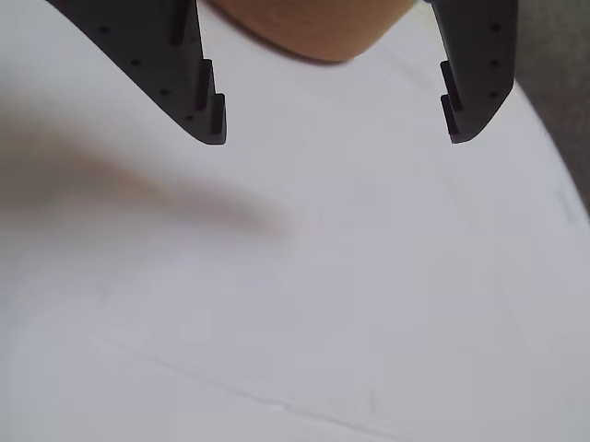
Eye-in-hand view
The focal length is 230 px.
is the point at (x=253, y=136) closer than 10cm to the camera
No.

